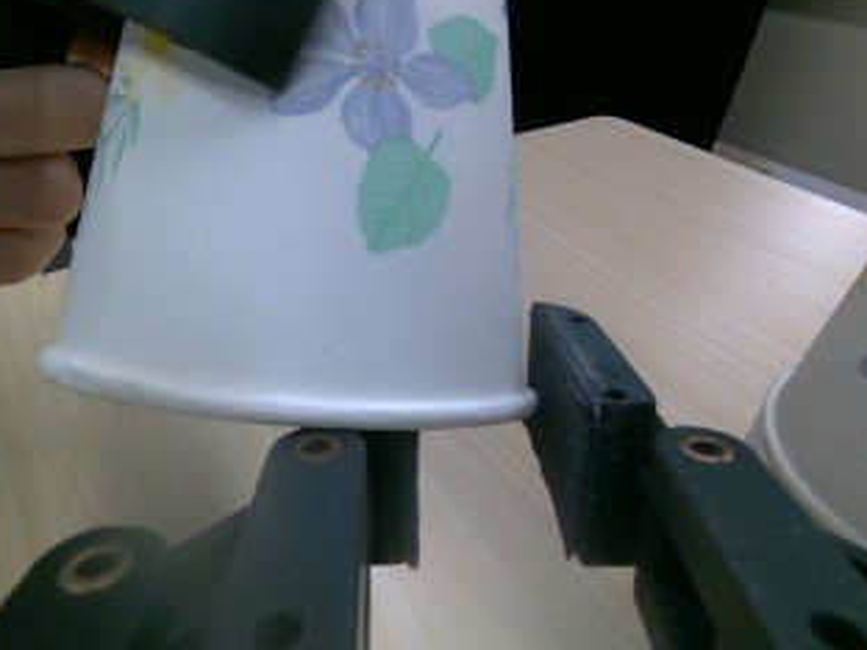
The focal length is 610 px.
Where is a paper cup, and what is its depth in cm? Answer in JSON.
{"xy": [293, 290], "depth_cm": 7.1}
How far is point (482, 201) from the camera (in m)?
0.082
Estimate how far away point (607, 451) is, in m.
0.074
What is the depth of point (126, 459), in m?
0.268
